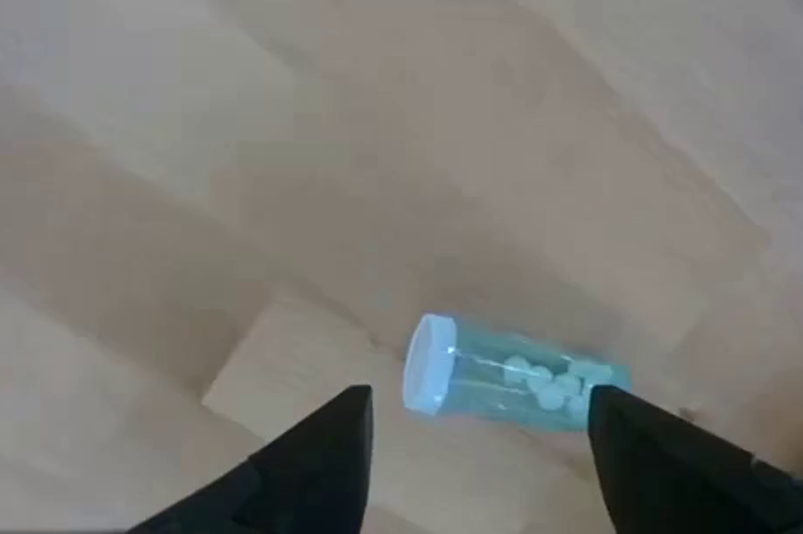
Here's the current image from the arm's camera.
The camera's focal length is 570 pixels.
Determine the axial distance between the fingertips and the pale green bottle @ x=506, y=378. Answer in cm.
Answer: 4.7
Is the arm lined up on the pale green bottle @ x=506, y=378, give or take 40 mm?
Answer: yes
